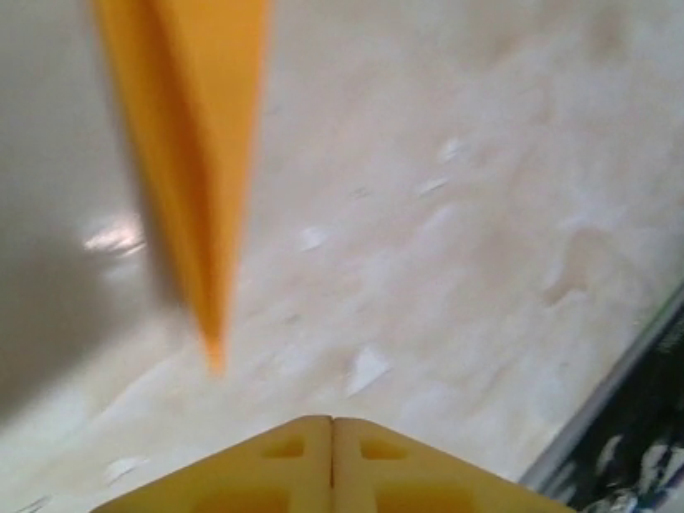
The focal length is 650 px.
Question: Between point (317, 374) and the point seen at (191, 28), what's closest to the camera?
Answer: The point seen at (191, 28) is closer to the camera.

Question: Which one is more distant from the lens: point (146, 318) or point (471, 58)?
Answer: Point (471, 58) sits farther back.

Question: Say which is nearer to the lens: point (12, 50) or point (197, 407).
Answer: Point (12, 50), it seems.

